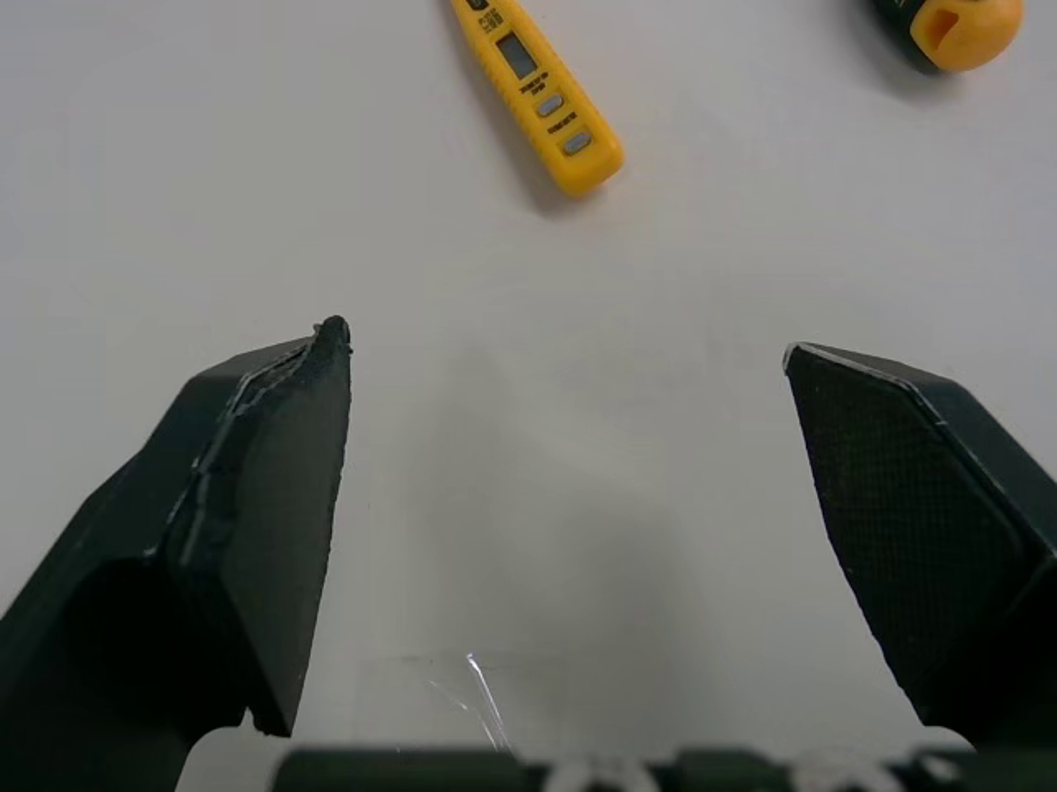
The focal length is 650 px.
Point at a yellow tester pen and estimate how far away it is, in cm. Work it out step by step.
Pixel: (573, 141)
Endpoints: (507, 104), (566, 66)
Size in pixels = sqrt((566 - 507)**2 + (104 - 66)**2) = 70 px
Real size ~ 1.8 cm
Depth = focal length * real size / size in pixels = 650 * 1.8 / 70 = 16.7 cm
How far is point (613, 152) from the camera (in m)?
0.156
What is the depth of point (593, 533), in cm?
12.5
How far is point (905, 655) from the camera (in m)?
0.069
